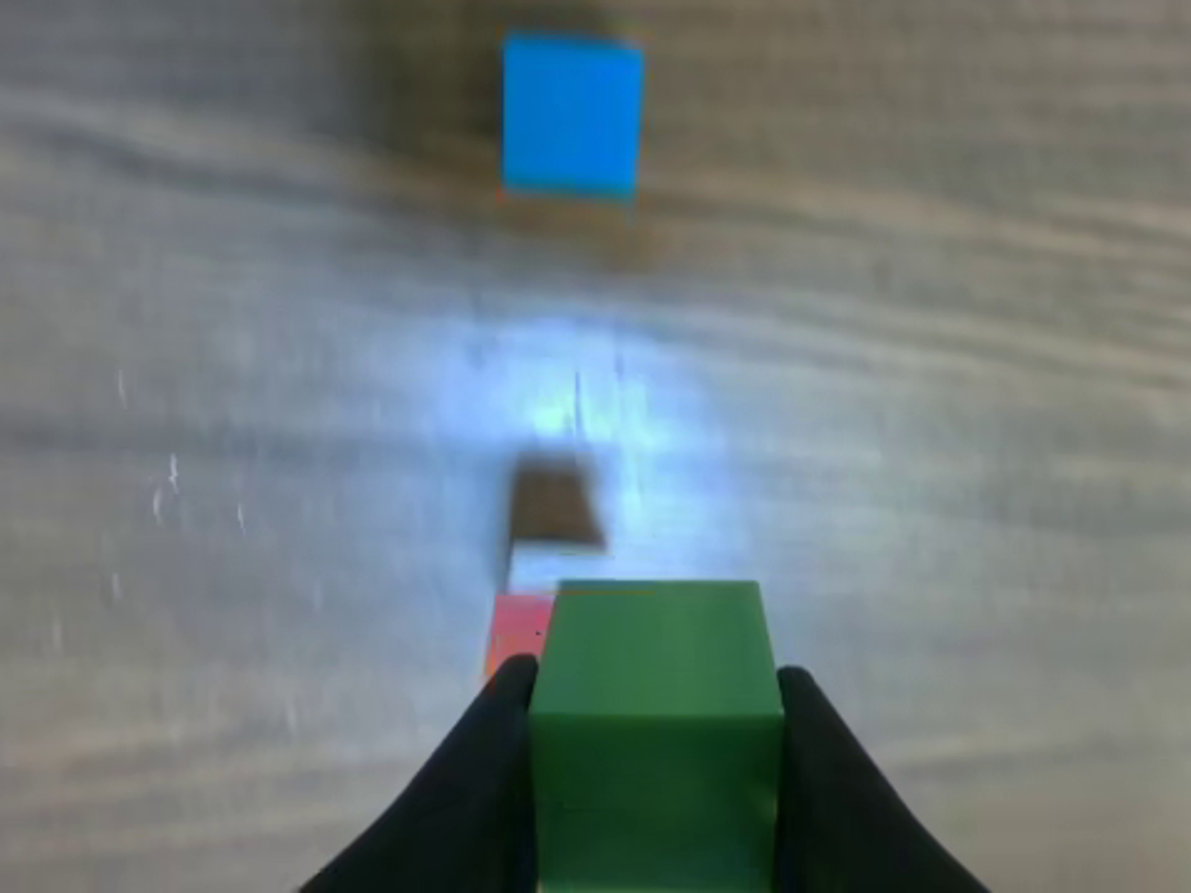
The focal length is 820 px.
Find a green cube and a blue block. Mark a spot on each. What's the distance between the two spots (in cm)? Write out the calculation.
Green cube: at (658, 698), depth ≈ 8.6 cm
Blue block: at (574, 75), depth ≈ 15.5 cm
Offset in the image plane ≈ 9.9 cm
Depth offset = 15.5 − 8.6 = 6.9 cm
Straight-line distance = √(offset in the image plane² + depth offset²) = √(9.9² + 6.9²) = 12.1 cm
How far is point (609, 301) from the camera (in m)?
0.20
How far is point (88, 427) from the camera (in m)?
0.20
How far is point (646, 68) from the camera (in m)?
0.18
